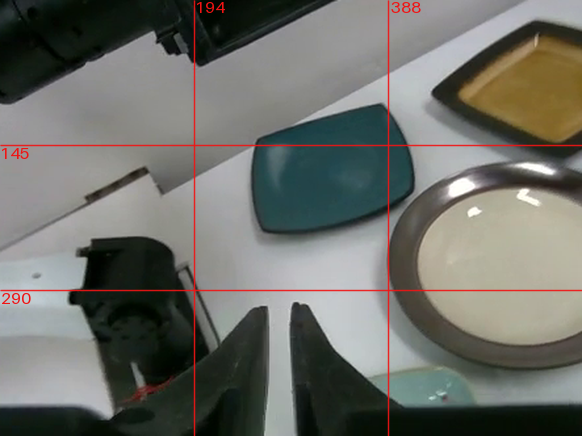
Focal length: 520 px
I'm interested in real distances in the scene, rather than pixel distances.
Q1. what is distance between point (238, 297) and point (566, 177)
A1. 344 mm

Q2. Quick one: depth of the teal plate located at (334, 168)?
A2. 608 mm

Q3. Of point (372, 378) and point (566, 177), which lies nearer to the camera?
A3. point (372, 378)

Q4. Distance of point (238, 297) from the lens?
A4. 539 mm

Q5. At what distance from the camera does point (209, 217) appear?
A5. 637 mm

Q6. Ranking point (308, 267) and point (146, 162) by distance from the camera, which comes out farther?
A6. point (146, 162)

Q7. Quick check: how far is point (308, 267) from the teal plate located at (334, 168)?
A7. 132 mm

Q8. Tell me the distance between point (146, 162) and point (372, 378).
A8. 676 mm

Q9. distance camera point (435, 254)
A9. 501 mm

